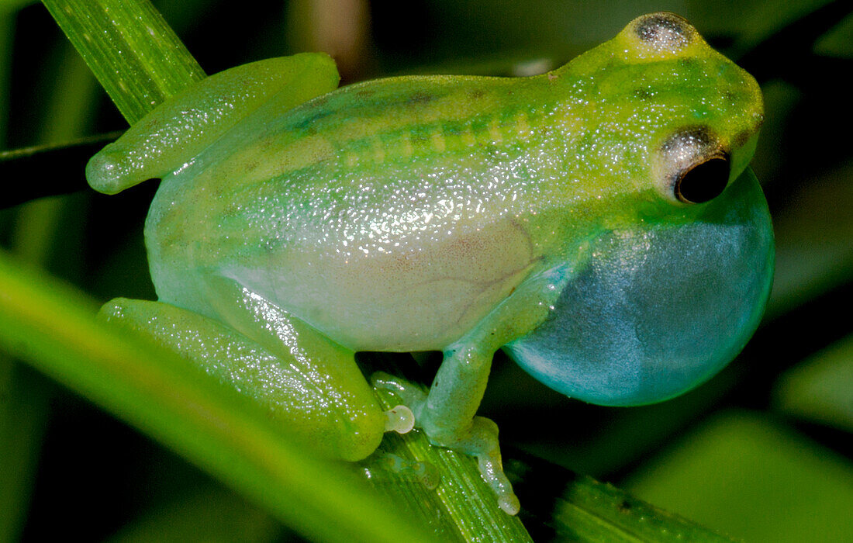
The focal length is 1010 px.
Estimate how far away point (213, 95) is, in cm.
4.0
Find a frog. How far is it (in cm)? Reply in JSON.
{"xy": [454, 232], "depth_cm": 3.7}
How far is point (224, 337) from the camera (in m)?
0.038
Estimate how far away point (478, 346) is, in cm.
3.8
